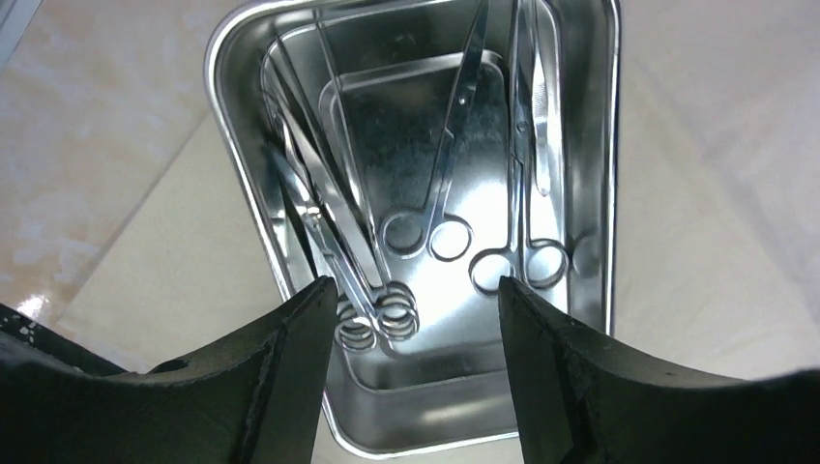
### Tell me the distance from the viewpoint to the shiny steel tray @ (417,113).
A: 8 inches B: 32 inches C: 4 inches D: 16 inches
A

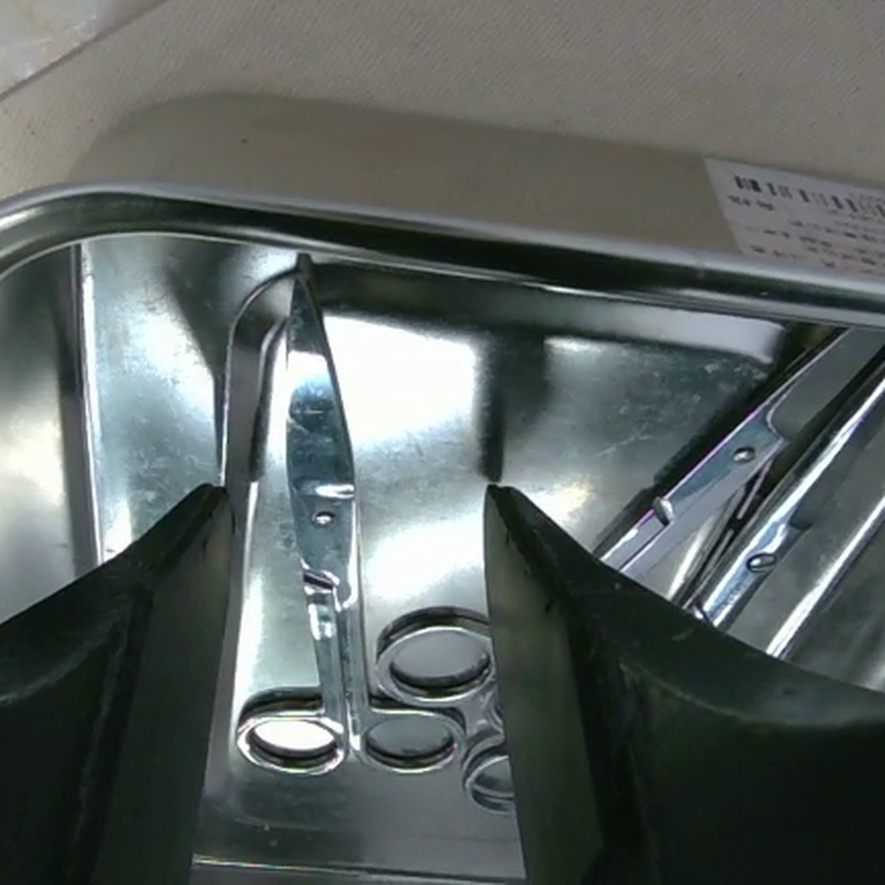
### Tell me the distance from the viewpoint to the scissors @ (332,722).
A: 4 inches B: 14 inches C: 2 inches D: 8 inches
D

